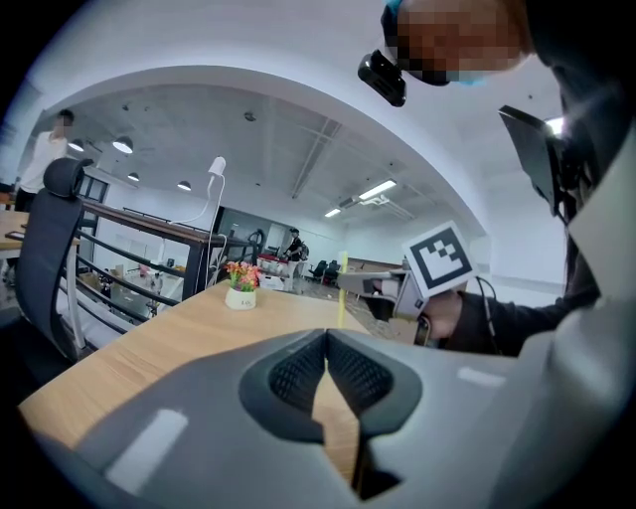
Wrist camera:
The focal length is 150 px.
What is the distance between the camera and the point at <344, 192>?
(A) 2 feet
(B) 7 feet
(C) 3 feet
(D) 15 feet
D
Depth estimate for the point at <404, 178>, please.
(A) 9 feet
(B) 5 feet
A
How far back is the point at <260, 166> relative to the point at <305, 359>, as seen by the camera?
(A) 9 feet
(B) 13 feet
B
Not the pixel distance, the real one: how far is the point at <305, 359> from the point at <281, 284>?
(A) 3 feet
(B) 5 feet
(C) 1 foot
B
